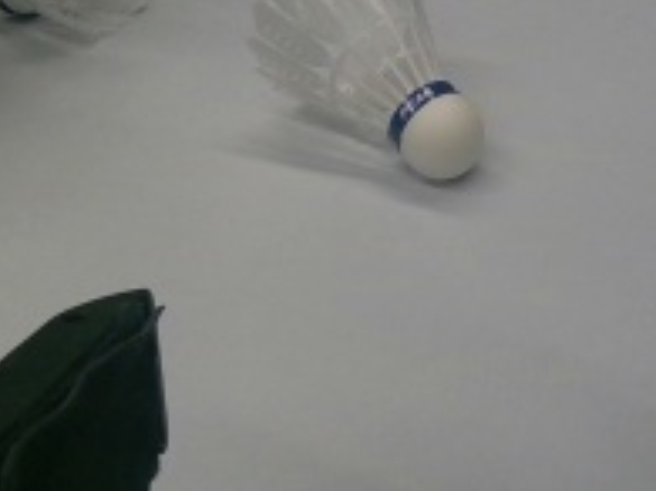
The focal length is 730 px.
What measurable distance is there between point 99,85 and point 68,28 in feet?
0.22

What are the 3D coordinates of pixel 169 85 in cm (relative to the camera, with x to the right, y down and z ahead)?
(-6.2, -6.4, 30.3)

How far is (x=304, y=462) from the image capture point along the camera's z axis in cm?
15.8

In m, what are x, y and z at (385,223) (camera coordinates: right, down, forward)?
(0.017, -0.006, 0.215)

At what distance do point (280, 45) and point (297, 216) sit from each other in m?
0.06

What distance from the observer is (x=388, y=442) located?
0.518 feet

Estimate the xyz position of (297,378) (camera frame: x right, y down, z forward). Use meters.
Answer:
(-0.007, 0.032, 0.176)

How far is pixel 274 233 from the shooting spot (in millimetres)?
220

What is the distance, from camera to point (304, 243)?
214mm

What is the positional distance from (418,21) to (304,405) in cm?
12.6

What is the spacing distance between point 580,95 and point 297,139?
100 millimetres

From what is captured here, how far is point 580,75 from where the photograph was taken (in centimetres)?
26.0

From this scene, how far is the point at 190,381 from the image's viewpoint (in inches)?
7.16

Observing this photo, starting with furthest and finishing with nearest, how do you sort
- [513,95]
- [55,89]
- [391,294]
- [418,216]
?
1. [55,89]
2. [513,95]
3. [418,216]
4. [391,294]

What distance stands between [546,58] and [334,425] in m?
0.17

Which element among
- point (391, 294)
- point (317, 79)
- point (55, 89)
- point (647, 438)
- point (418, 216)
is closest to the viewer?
point (647, 438)

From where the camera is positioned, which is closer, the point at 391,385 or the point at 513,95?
the point at 391,385

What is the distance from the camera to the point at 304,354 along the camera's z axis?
18.1 centimetres

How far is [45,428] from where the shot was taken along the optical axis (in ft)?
0.22

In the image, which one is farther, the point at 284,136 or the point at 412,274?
the point at 284,136

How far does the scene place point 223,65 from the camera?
12.18 inches

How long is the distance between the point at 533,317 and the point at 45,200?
6.54 inches
